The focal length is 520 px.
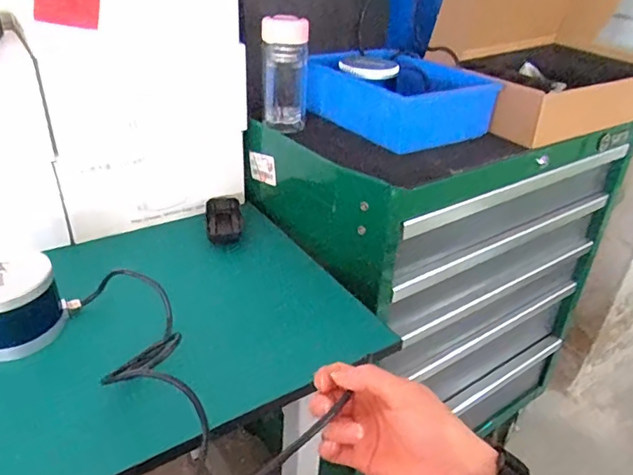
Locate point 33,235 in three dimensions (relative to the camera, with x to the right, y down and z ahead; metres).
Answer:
(-0.380, -0.002, 0.708)

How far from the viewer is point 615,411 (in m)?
1.476

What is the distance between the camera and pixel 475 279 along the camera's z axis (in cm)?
135.4

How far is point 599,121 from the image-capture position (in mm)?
1095

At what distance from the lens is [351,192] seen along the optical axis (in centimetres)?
67.6

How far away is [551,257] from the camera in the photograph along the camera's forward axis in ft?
3.961

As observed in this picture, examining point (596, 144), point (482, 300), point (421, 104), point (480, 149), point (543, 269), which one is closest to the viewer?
point (421, 104)

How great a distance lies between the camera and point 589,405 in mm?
1498

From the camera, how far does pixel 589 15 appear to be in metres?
1.008

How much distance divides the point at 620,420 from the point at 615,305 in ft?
1.094

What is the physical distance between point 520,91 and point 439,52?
0.182 metres

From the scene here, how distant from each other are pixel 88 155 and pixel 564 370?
1398mm

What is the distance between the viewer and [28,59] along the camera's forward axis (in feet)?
2.046

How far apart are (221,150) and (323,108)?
0.626ft

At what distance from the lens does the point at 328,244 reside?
2.436ft

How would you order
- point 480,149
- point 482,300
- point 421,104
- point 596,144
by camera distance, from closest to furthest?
1. point 421,104
2. point 480,149
3. point 596,144
4. point 482,300

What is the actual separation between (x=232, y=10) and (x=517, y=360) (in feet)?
3.548

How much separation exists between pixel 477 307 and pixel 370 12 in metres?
0.789

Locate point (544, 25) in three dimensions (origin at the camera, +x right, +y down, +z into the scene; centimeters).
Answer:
(50.0, -46.4, 113.6)

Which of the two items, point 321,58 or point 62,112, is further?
point 321,58

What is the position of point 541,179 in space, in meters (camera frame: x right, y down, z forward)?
(0.483, -0.124, 1.112)

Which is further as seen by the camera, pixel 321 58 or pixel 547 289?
pixel 547 289

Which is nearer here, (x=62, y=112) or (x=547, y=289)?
(x=62, y=112)
